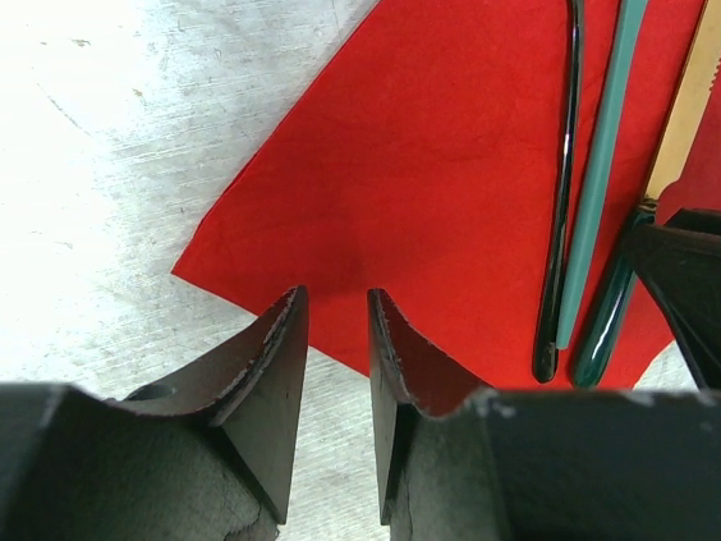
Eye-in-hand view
To grasp the gold serrated knife at <602, 329>, the jaws have to slide right.
Centering the tool tip on the teal spoon at <635, 0> calls for a sideways translation of nine centimetres right.
